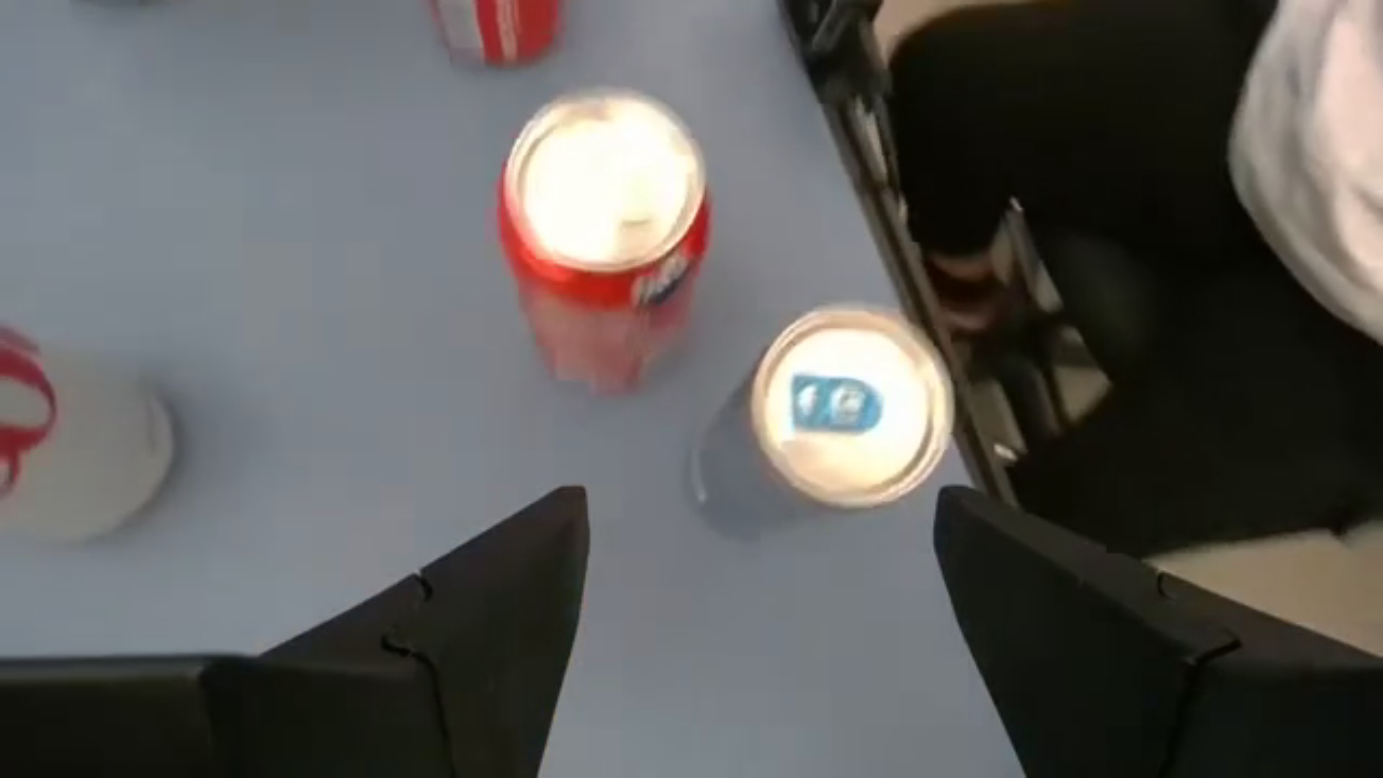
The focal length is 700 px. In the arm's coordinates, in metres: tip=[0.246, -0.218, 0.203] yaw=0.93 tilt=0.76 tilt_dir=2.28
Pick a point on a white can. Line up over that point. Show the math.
White can: at (78, 441)
Spot straight below the gripper: (630, 613)
Offset right in the image ≈ -0.181 m
Offset up in the image ≈ 0.045 m
Image right, in the arm's axes = (cos(yaw), sin(yaw)) = (cos(0.93), sin(0.93)) = (0.598, 0.802)
Image up, in the arm's axes = (-sin(yaw), cos(yaw)) = (-0.802, 0.598)
Move = offset right * image right + offset up * image up = -0.181 * (0.598, 0.802) + 0.045 * (-0.802, 0.598) = (-0.144, -0.118) m
New position = tip + move = (0.246, -0.218) + (-0.144, -0.118) = (0.102, -0.336) m
Distance to move = sqrt((-0.144)^2 + (-0.118)^2) = 0.186 m
Already lined up (within 0.02 m)? 0.186 >= 0.02, so no
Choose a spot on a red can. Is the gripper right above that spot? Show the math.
Red can: at (606, 227)
Spot straight below the gripper: (630, 613)
Offset right in the image ≈ -0.024 m
Offset up in the image ≈ 0.083 m
Image right, in the arm's axes = (cos(yaw), sin(yaw)) = (cos(0.93), sin(0.93)) = (0.598, 0.802)
Image up, in the arm's axes = (-sin(yaw), cos(yaw)) = (-0.802, 0.598)
Move = offset right * image right + offset up * image up = -0.024 * (0.598, 0.802) + 0.083 * (-0.802, 0.598) = (-0.081, 0.030) m
New position = tip + move = (0.246, -0.218) + (-0.081, 0.030) = (0.165, -0.188) m
Distance to move = sqrt((-0.081)^2 + 0.030^2) = 0.086 m
Lined up (within 0.02 m)? 0.086 >= 0.02, so no
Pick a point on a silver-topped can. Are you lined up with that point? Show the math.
Silver-topped can: at (833, 422)
Spot straight below the gripper: (630, 613)
Offset right in the image ≈ 0.032 m
Offset up in the image ≈ 0.034 m
Image right, in the arm's axes = (cos(yaw), sin(yaw)) = (cos(0.93), sin(0.93)) = (0.598, 0.802)
Image up, in the arm's axes = (-sin(yaw), cos(yaw)) = (-0.802, 0.598)
Move = offset right * image right + offset up * image up = 0.032 * (0.598, 0.802) + 0.034 * (-0.802, 0.598) = (-0.008, 0.046) m
New position = tip + move = (0.246, -0.218) + (-0.008, 0.046) = (0.238, -0.172) m
Distance to move = sqrt((-0.008)^2 + 0.046^2) = 0.047 m
Lined up (within 0.02 m)? 0.047 >= 0.02, so no
